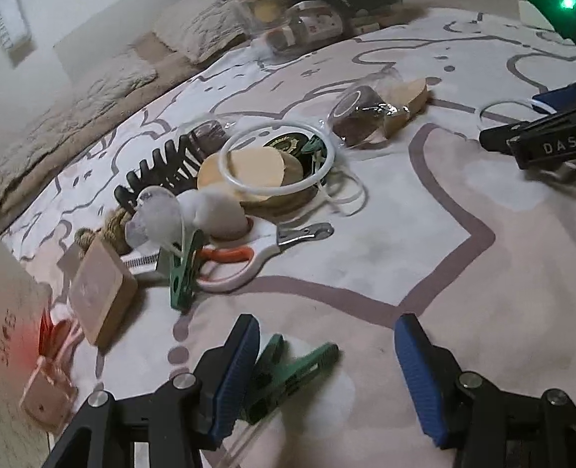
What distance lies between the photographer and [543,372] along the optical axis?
77 millimetres

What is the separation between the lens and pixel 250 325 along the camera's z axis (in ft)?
0.36

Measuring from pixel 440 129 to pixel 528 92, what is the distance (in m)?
0.13

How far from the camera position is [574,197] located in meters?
0.12

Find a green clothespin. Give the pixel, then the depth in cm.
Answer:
(298, 370), 11.7 cm

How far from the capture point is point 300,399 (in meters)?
0.12

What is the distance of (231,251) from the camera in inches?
7.84

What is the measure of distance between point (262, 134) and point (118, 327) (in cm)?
23.3

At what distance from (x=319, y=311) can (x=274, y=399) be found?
49 millimetres

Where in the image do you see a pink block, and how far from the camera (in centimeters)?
(100, 295), 19.7 centimeters

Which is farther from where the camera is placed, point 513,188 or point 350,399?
point 513,188

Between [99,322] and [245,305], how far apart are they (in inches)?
4.73

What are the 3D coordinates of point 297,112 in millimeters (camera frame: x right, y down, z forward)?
(8, -135, 327)

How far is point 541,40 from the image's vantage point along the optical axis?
28.2 centimetres

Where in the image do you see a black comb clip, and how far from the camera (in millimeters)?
[163,170], 244 millimeters

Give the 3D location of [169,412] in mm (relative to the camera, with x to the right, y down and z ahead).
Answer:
(-31, 43, 63)

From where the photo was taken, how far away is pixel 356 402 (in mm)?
107

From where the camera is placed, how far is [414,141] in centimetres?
21.2

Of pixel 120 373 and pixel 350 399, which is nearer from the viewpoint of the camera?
pixel 350 399

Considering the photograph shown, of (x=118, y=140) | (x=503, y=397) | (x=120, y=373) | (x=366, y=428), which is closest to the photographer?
(x=503, y=397)
